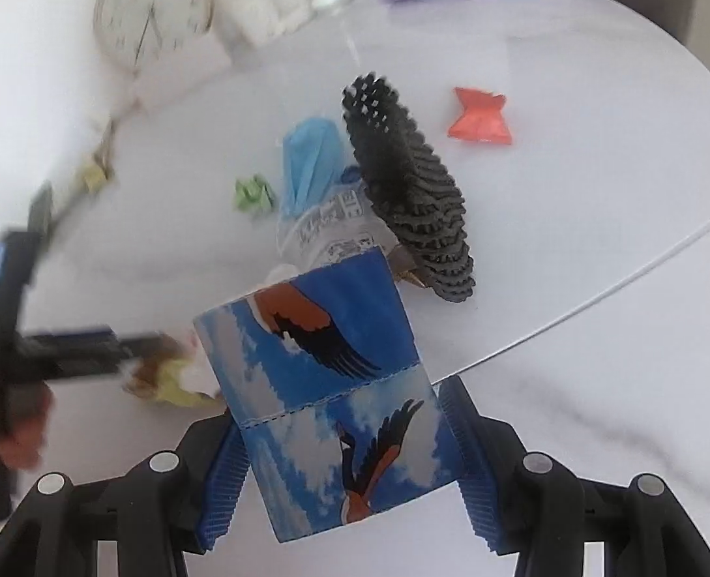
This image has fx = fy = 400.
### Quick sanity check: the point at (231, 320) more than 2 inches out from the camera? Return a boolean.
true

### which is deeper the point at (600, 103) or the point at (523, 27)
The point at (523, 27), I'd say.

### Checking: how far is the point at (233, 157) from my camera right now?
I'd say 18.1 inches.

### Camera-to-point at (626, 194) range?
Roughly 10.4 inches.

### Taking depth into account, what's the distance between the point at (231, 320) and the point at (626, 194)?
Just about 12.3 inches.

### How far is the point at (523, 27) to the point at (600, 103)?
I get 7.8 inches.

